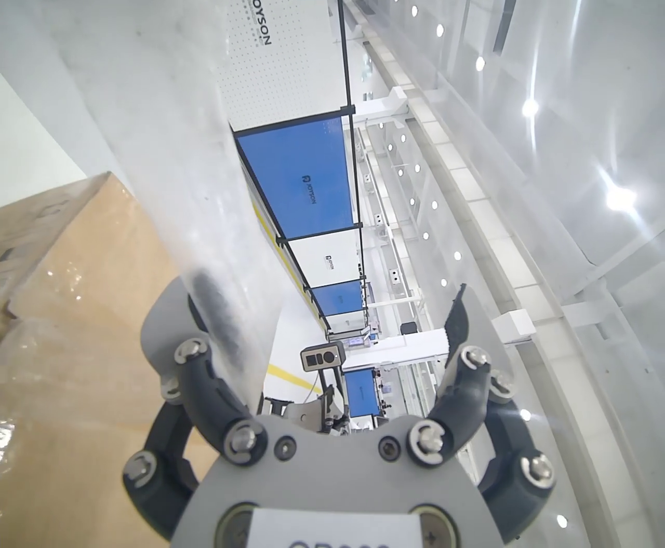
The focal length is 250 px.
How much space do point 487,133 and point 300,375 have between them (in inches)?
239.84

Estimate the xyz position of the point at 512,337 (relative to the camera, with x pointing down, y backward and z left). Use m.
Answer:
(1.246, -4.751, -3.433)

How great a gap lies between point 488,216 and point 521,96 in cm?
231.5

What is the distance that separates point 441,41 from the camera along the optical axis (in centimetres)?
558.3

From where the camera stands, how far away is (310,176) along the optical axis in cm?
246.6

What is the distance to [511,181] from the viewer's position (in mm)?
5021

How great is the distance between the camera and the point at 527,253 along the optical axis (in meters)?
4.986

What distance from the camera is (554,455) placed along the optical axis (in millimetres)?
4143

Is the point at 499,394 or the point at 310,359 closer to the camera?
the point at 499,394

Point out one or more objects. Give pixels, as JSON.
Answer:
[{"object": "translucent strip", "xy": [170, 154]}]

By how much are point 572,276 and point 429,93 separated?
5.595 meters

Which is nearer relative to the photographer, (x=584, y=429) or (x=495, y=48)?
(x=584, y=429)

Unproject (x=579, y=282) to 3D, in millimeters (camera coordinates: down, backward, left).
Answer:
(147, -4105, -4230)

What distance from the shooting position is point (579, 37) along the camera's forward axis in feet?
9.730

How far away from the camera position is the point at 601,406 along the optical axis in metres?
3.661

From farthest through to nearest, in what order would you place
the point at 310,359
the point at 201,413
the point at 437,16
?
1. the point at 437,16
2. the point at 310,359
3. the point at 201,413

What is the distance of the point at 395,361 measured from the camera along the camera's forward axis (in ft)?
18.661

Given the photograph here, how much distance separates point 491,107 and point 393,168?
3220 millimetres
